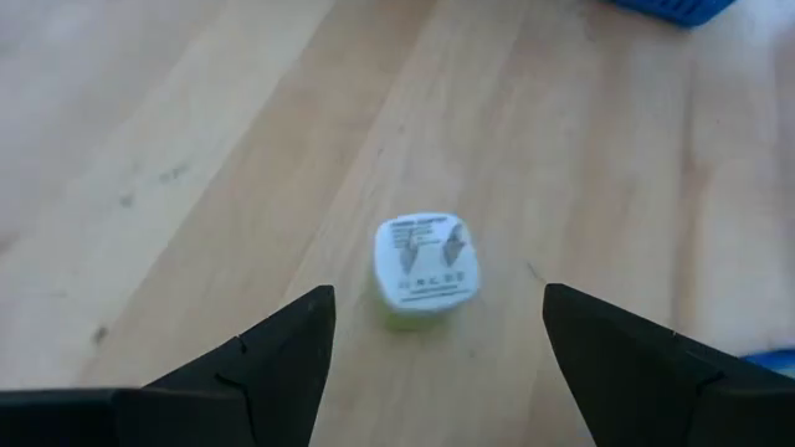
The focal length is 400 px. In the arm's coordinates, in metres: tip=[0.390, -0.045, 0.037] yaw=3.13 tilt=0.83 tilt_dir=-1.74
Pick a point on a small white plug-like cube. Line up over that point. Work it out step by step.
Small white plug-like cube: pixel (426, 270)
Going straight down, the gripper lands at: (428, 309)
Error right in the picture ≈ -0.001 m
Error up in the picture ≈ 0.011 m
Picture right, in the arm's axes = (cos(yaw), sin(yaw)) = (cos(3.13), sin(3.13)) = (-1.000, 0.012)
Picture up, in the arm's axes = (-sin(yaw), cos(yaw)) = (-0.012, -1.000)
Move = error right × picture right + error up × picture up = -0.001 × (-1.000, 0.012) + 0.011 × (-0.012, -1.000) = (0.001, -0.011) m
Goal = tip + move = (0.390, -0.045) + (0.001, -0.011) = (0.391, -0.056) m
Length of the move = √(0.001² + (-0.011)²) = 0.011 m
Lined up already (within 0.02 m)? 0.011 < 0.02, so yes
